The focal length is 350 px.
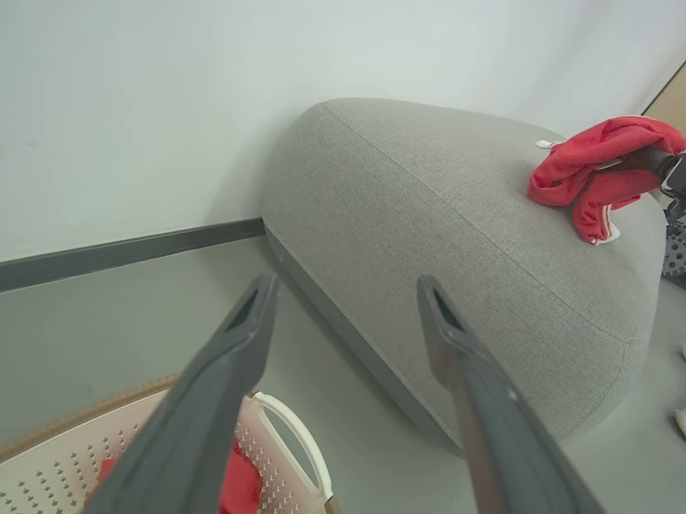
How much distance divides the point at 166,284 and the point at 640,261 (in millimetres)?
686

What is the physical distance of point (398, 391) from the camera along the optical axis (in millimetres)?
480

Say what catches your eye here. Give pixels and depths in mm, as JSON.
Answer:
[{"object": "dark grey baseboard", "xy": [64, 260], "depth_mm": 485}, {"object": "pale wall", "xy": [99, 108], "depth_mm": 392}, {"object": "striped garment", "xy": [589, 167], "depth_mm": 402}]

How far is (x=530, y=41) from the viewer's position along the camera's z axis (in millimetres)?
824

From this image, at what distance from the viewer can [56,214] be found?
0.44 m

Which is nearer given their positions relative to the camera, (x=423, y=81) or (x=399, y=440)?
(x=399, y=440)

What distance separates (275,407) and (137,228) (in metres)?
0.38

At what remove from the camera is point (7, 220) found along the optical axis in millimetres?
406

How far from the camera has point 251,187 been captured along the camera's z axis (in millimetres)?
629

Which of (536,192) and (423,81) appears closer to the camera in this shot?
(536,192)

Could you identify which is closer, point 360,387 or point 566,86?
point 360,387

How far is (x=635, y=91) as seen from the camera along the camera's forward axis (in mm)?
1375

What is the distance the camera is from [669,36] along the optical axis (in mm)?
1183

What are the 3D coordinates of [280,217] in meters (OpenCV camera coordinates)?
(-0.097, -0.062, 0.551)

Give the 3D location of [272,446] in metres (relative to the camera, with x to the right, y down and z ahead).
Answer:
(-0.071, 0.195, 0.343)

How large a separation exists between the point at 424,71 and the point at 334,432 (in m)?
0.68

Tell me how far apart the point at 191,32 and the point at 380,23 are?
29.9cm

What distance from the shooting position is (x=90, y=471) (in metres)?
0.30
